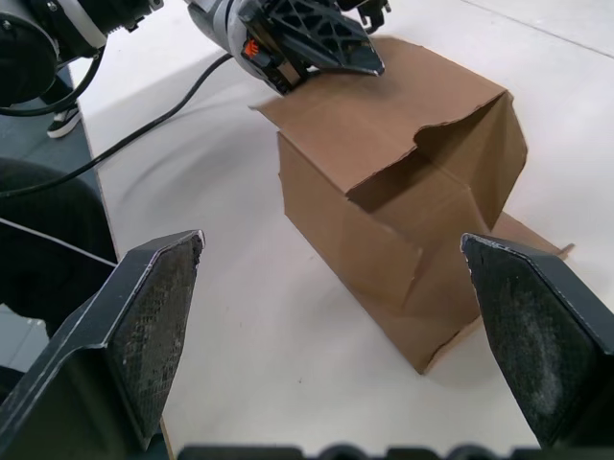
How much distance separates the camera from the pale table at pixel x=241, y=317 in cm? 21.3 centimeters or so.
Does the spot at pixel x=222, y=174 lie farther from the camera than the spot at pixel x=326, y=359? yes
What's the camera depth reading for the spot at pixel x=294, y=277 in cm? Somewhere near 22.0 centimeters.
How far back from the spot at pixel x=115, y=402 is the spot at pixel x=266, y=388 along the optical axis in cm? 12.7 centimeters.
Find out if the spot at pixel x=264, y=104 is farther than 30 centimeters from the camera no
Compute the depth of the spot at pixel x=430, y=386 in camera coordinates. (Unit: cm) About 16.9 centimeters.
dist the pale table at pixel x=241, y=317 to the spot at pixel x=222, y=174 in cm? Around 11.5 centimeters.
